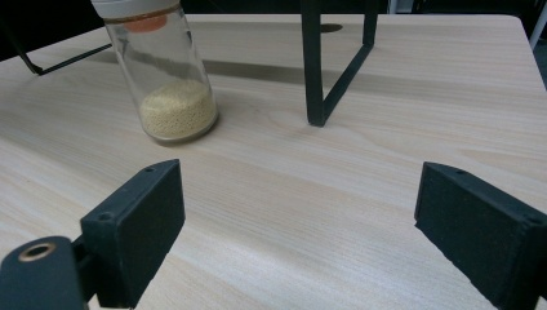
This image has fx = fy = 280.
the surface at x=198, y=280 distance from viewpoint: 10.0 centimeters
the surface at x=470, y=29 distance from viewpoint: 27.1 centimeters
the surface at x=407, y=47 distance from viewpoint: 25.4 centimeters
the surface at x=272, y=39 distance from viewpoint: 32.0 centimeters
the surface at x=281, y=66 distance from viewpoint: 25.1 centimeters
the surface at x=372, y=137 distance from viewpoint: 15.4 centimeters
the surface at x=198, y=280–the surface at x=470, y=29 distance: 32.4 centimeters
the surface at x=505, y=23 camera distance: 27.1 centimeters
